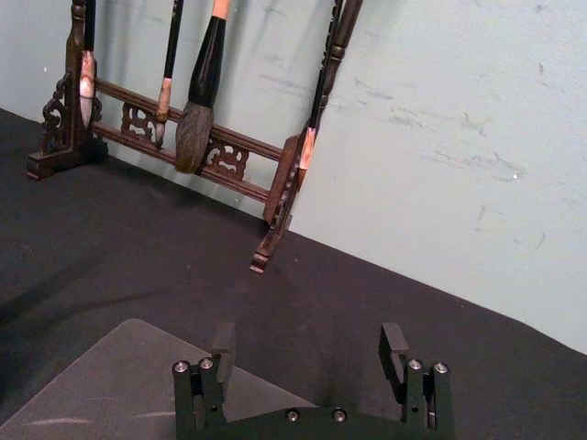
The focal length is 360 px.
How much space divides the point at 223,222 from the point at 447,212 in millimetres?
238

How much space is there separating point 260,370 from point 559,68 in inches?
13.40

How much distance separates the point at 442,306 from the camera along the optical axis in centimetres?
37.8

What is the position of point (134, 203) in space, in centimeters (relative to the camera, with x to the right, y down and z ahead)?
(-16.7, -1.8, 38.3)

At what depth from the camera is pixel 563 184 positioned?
1.083 ft

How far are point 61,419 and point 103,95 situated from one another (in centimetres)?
37.0

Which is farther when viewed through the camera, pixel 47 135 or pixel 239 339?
pixel 47 135

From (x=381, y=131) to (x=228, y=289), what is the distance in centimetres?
21.1

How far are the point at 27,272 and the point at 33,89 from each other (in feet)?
1.06

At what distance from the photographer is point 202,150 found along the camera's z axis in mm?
338

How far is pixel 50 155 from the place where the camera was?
1.215 feet

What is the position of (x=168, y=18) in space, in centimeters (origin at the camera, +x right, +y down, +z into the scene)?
(-13.1, -21.4, 38.0)

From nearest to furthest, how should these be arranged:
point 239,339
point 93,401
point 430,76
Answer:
point 93,401 < point 239,339 < point 430,76

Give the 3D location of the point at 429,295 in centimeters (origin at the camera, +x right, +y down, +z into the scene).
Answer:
(14.9, 8.1, 38.8)

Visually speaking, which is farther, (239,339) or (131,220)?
(131,220)

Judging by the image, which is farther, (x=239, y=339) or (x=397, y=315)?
(x=397, y=315)

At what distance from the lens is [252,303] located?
0.996ft

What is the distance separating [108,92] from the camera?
0.36 m

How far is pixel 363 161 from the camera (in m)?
0.37

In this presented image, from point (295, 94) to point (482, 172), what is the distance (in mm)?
199

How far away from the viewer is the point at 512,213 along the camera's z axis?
35.2 centimetres

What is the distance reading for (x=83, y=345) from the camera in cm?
22.8

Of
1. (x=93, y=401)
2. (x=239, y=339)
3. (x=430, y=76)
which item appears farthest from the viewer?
(x=430, y=76)
